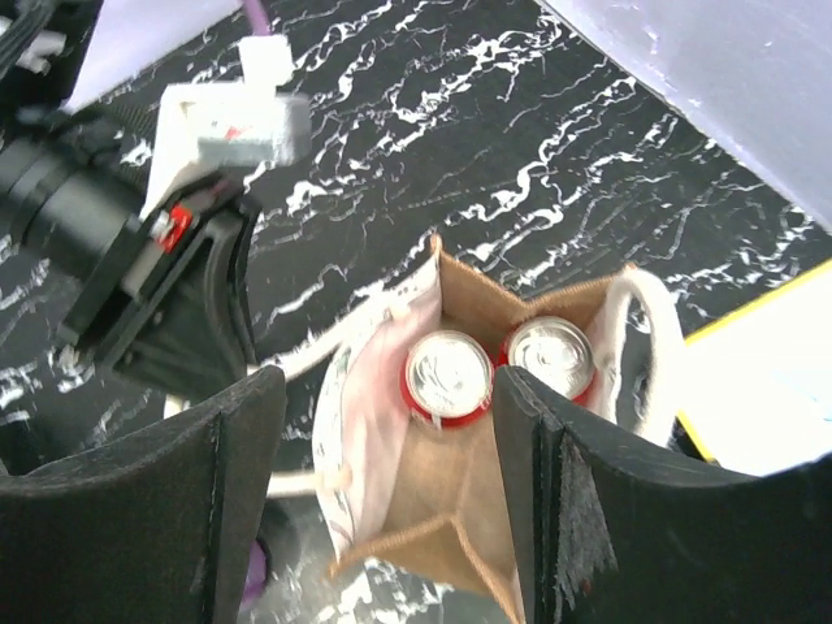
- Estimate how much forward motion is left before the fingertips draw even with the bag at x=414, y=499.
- 6.4cm.
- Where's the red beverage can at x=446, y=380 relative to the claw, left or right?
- Right.
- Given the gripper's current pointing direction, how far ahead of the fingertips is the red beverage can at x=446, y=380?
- 9.3cm.
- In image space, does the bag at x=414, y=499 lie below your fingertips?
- Yes.
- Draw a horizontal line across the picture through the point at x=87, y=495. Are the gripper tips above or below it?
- Above.
